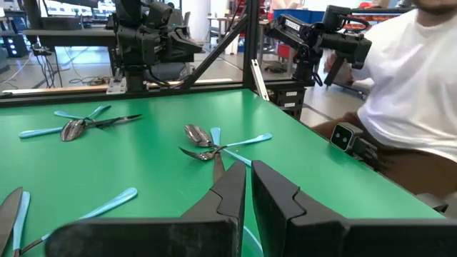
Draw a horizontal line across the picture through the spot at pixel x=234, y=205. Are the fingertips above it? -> Yes.
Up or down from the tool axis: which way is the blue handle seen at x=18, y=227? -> Down.
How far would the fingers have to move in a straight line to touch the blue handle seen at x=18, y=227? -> Approximately 0.299 meters.
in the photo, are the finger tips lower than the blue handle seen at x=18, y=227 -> No.
